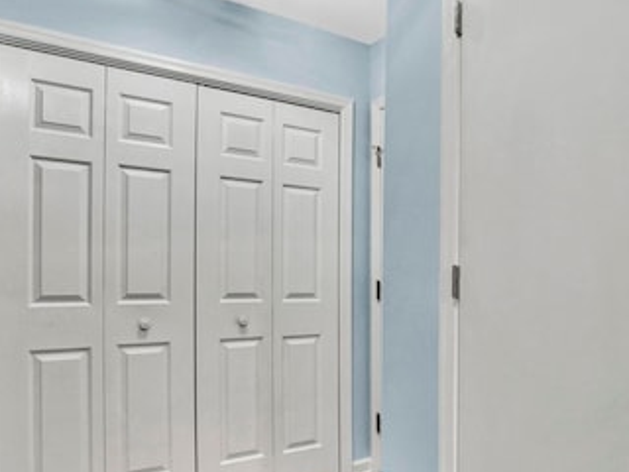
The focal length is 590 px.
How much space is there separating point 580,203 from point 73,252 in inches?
84.7

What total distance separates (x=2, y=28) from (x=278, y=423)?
205 centimetres

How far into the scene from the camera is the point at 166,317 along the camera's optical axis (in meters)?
2.87

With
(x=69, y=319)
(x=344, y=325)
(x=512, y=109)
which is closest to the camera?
(x=512, y=109)

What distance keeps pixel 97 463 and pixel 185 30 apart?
6.52 feet

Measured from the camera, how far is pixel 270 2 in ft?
10.3

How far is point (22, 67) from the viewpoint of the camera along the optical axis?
2.73m

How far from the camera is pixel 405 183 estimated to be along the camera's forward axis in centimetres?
190

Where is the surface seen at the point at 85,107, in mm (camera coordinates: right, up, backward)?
(-926, 520, -2809)

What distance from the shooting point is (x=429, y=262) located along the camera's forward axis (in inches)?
69.7

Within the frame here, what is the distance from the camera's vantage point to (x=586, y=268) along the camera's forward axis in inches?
49.4

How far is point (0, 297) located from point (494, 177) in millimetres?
2035

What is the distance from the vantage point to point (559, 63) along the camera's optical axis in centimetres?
138

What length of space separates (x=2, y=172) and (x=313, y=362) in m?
1.60

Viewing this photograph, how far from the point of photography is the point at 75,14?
112 inches

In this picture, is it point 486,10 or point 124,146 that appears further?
point 124,146

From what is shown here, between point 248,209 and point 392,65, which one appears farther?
point 248,209

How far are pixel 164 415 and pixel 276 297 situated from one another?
2.52ft

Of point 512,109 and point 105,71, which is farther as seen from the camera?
point 105,71

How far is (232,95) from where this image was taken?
312 cm

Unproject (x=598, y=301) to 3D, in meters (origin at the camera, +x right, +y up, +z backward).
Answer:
(0.63, -0.14, -1.22)

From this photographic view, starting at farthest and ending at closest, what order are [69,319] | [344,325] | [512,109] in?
[344,325] → [69,319] → [512,109]

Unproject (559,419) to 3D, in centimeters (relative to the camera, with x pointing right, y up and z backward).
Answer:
(58, -43, -128)
